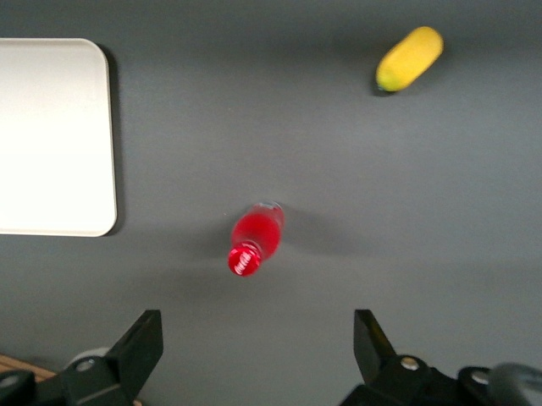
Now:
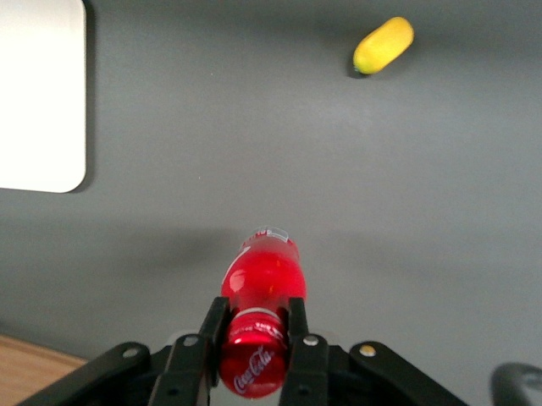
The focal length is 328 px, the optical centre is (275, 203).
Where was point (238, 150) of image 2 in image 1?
[261, 182]
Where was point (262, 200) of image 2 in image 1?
[290, 232]
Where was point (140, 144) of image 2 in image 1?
[165, 184]
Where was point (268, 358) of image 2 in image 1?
moved
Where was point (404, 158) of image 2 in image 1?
[444, 177]
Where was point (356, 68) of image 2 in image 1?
[380, 87]
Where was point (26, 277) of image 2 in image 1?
[71, 317]
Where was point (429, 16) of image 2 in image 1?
[461, 19]
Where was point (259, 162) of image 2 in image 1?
[284, 194]
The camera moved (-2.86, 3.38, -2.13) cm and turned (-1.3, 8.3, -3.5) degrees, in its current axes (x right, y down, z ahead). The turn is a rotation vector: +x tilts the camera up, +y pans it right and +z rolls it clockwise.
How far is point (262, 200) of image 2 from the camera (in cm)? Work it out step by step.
In image 1: (290, 232)
Lens distortion: small
With the camera's turn undone = (290, 232) rotated by (1.3, -8.3, 3.5) degrees = (241, 224)
Disparity in y = 224 - 200 = 24 px
Pixels from centre = 224 - 203 = 21 px
Depth = (focal length × move down - pixels from centre × move ahead) / disparity = (328 × 3.38 - 21 × (-2.13)) / 24 = (1108.64 - (-44.73)) / 24 = 1153.37 / 24 = 48.1 cm
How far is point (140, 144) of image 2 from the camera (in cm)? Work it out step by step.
In image 1: (165, 184)
Lens distortion: small
With the camera's turn undone = (165, 184) rotated by (1.3, -8.3, 3.5) degrees = (111, 166)
Disparity in x = 111 - 140 = -29 px
Pixels from centre = 111 - 275 = -164 px
Depth = (focal length × move right - pixels from centre × move ahead) / disparity = (328 × (-2.86) - (-164) × (-2.13)) / (-29) = (-938.08 - 349.32) / (-29) = -1287.4 / (-29) = 44.4 cm
